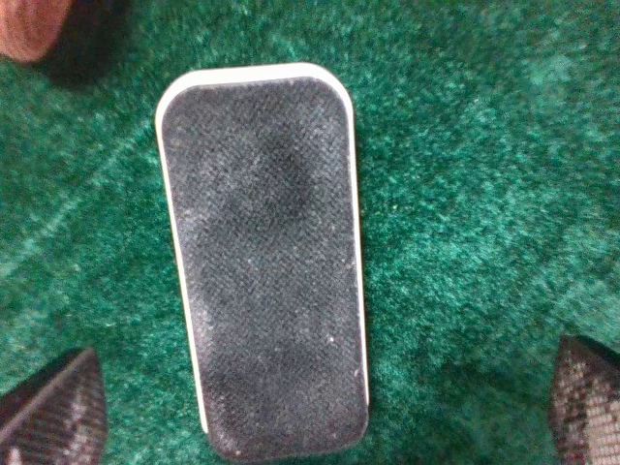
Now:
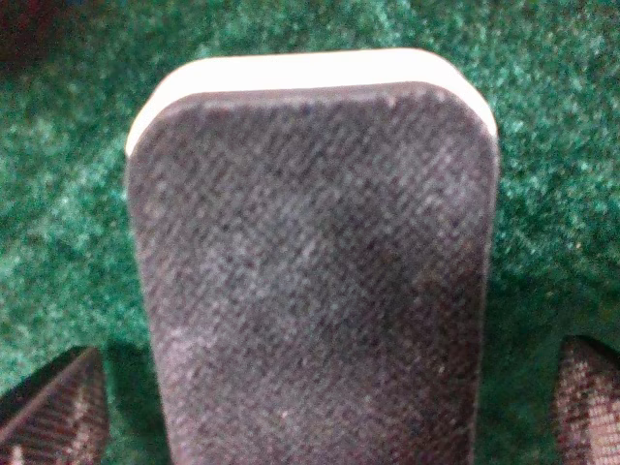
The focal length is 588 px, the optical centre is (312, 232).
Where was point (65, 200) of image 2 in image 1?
[110, 160]
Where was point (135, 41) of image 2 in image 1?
[152, 65]
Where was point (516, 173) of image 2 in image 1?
[375, 134]
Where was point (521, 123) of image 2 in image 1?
[374, 105]
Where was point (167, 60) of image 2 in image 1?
[171, 76]
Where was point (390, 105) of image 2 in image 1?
[291, 84]
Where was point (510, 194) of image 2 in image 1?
[373, 147]
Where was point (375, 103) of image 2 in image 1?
[284, 83]
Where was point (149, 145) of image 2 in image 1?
[173, 108]
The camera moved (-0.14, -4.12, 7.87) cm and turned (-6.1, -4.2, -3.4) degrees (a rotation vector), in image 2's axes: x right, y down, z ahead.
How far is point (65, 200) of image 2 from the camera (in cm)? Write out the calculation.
Same point in image 1: (110, 160)
Lens distortion: small
With the camera's turn undone = (110, 160) rotated by (6.1, 4.2, 3.4) degrees = (160, 87)
Disparity in y = 87 - 200 = -113 px
Pixels from centre = 87 - 232 = -145 px
Depth = (focal length × move down - pixels from centre × move ahead) / disparity = (588 × (-4.12) - (-145) × 7.87) / (-113) = (-2422.56 - (-1141.15)) / (-113) = -1281.41 / (-113) = 11.3 cm
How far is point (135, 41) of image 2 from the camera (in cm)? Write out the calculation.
Same point in image 1: (152, 65)
Lens distortion: small
With the camera's turn undone = (152, 65) rotated by (6.1, 4.2, 3.4) degrees = (205, -10)
Disparity in x = 205 - 135 = 70 px
Pixels from centre = 205 - 312 = -107 px
Depth = (focal length × move right - pixels from centre × move ahead) / disparity = (588 × (-0.14) - (-107) × 7.87) / 70 = (-82.32 - (-842.09)) / 70 = 759.77 / 70 = 10.9 cm
